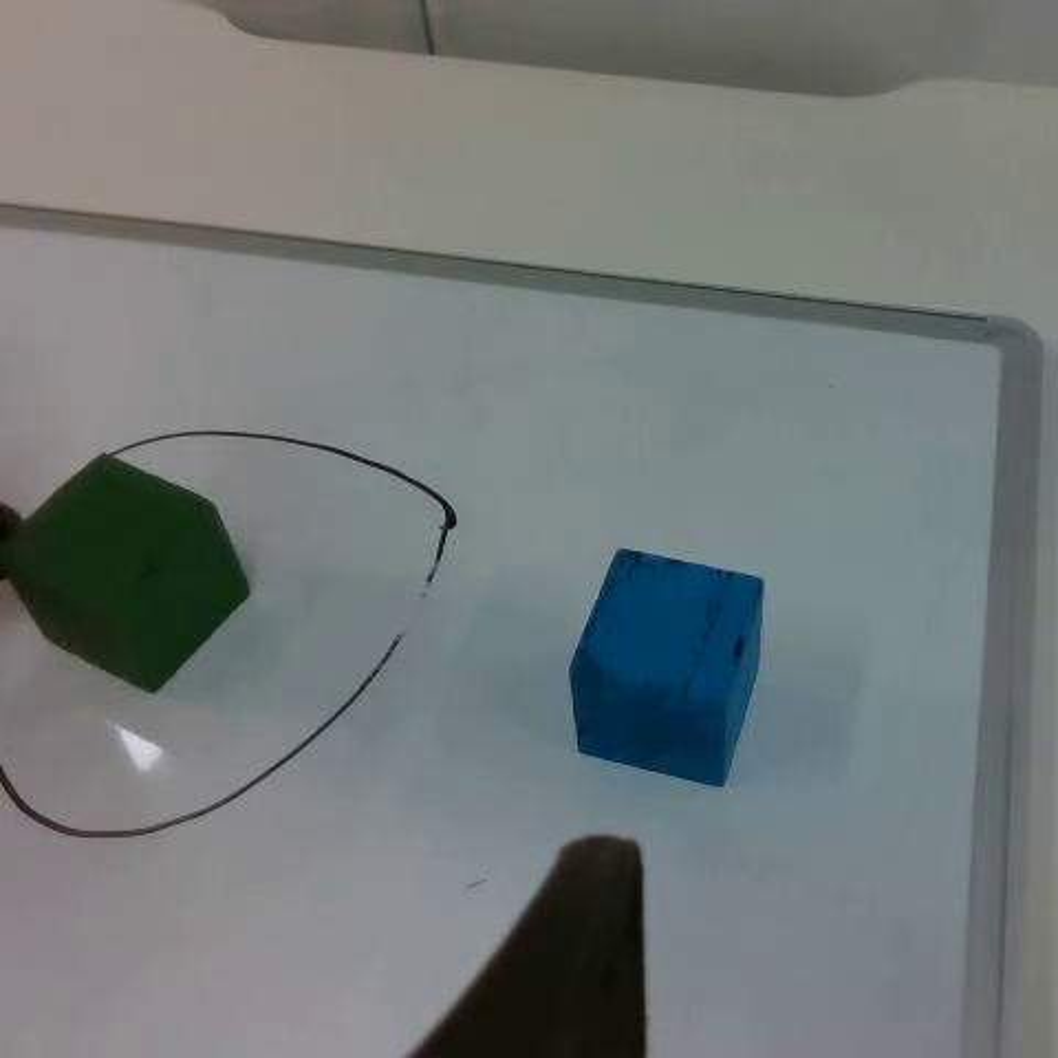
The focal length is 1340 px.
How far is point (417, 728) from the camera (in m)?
0.438
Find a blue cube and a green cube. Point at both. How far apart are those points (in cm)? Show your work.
Blue cube: at (666, 668), depth ≈ 39.2 cm
Green cube: at (139, 565), depth ≈ 41.8 cm
Gap across the image ≈ 16.6 cm
Depth gap = 41.8 - 39.2 = 2.6 cm
Straight-line distance = √(gap across the image² + depth gap²) = √(16.6² + 2.6²) = 16.8 cm
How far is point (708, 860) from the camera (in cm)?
40.6
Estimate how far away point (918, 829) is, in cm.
41.2
